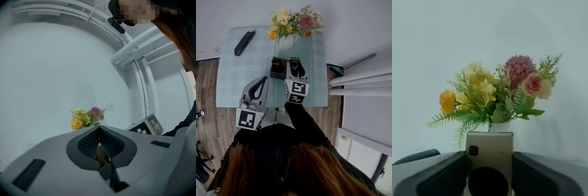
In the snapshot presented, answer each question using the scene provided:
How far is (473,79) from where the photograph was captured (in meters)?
0.26

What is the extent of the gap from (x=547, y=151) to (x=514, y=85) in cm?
36.8

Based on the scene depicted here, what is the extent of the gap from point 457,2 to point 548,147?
809 mm

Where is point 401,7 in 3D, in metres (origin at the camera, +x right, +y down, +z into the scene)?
(-0.669, -0.670, 0.656)

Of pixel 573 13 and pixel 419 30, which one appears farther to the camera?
pixel 419 30

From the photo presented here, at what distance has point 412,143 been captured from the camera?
2.012ft

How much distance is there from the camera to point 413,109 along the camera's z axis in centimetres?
60.6

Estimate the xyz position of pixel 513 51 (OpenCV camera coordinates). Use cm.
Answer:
(9.6, -18.6, 46.4)

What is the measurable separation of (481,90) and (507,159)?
0.535 feet

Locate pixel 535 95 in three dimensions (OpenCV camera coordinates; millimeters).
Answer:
(76, -3, 200)

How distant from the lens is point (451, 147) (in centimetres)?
54.6

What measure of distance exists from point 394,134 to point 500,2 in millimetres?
974

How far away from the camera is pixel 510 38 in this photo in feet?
1.53

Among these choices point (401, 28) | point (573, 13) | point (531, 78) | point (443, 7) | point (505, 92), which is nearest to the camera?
point (531, 78)

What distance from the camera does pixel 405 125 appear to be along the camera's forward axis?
2.057 feet

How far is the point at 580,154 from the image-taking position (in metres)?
0.41

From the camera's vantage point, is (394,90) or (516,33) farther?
(394,90)

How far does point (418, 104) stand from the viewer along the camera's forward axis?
59.5cm

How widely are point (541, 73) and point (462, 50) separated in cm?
41.1

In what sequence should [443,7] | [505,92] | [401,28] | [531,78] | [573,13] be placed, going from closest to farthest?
1. [531,78]
2. [505,92]
3. [573,13]
4. [443,7]
5. [401,28]

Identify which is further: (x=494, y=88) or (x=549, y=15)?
(x=549, y=15)

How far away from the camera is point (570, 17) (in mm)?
394

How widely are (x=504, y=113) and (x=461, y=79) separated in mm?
123
